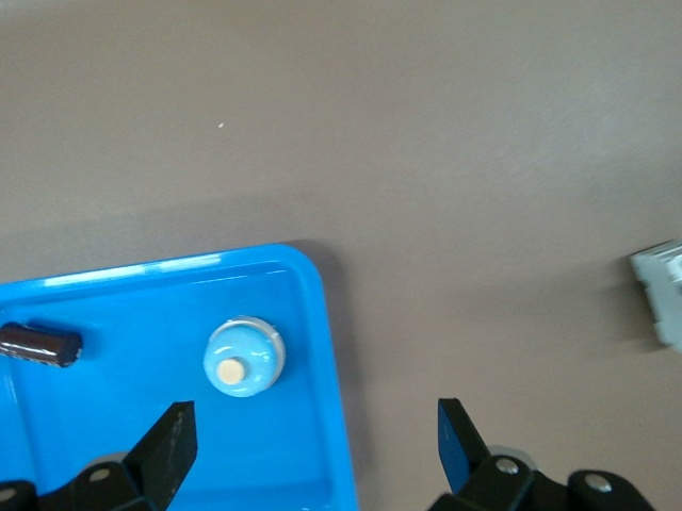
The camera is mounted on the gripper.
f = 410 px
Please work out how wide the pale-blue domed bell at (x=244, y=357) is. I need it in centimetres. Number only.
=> 6.4
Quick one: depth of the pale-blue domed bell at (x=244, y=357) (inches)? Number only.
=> 12.4
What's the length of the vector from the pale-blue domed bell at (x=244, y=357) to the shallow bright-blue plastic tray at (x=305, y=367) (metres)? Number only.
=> 0.058
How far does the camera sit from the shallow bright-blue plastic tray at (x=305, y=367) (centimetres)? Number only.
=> 35.0
